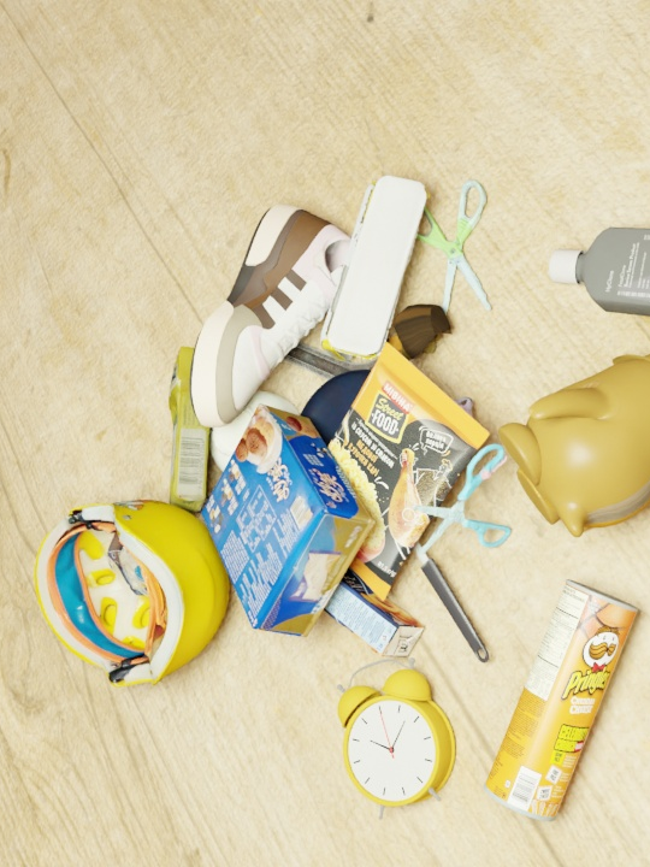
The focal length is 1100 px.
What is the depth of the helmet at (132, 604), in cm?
125.2
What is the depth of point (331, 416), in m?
1.173
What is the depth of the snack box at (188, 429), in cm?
128.6
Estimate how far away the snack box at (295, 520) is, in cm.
116.8
